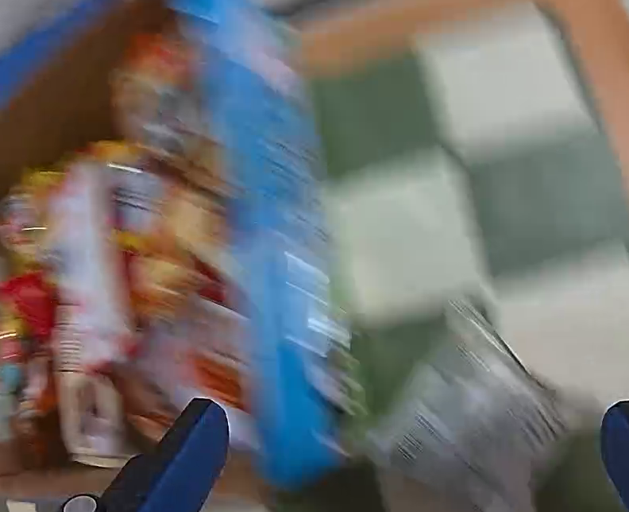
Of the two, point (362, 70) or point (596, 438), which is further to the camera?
point (362, 70)

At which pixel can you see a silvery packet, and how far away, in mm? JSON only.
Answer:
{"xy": [471, 411], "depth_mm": 232}

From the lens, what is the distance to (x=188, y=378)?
26.2 centimetres

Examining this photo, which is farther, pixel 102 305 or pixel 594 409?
pixel 102 305

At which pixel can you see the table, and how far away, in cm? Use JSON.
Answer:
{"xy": [495, 222], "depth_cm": 24.4}

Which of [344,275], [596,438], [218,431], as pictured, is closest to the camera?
[218,431]

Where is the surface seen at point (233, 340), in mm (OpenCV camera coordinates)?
(-43, 43, 248)

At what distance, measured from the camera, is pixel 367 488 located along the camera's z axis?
0.257m

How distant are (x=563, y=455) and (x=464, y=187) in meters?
0.155

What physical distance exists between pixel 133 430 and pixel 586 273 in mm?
303

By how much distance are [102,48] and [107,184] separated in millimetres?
91

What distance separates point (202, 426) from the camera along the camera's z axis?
108 millimetres

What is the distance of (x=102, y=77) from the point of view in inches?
11.90

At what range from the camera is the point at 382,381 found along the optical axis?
0.260m

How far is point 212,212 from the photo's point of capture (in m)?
0.273

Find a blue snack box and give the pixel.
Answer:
(265,222)

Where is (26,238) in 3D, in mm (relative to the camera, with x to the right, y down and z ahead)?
(-252, -15, 366)

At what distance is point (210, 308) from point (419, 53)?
19.4 cm

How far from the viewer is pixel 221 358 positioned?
0.251m

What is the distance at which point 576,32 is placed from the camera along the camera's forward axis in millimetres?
233
